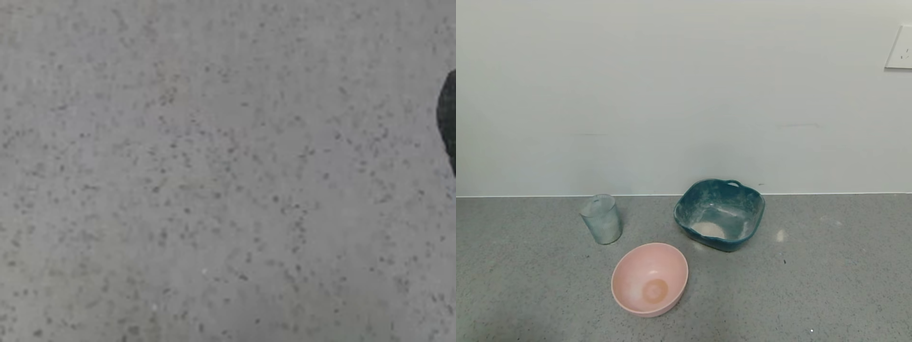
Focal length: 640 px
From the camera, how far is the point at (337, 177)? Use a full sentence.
In camera coordinates, the point at (337, 177) has a depth of 0.328 m.

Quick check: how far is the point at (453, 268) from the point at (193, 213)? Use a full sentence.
The distance of the point at (453, 268) from the point at (193, 213) is about 0.117 m.

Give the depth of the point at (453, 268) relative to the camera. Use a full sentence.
The camera's distance to the point at (453, 268) comes out to 0.300 m.

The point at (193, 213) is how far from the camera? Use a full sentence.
The point at (193, 213) sits 0.306 m from the camera.

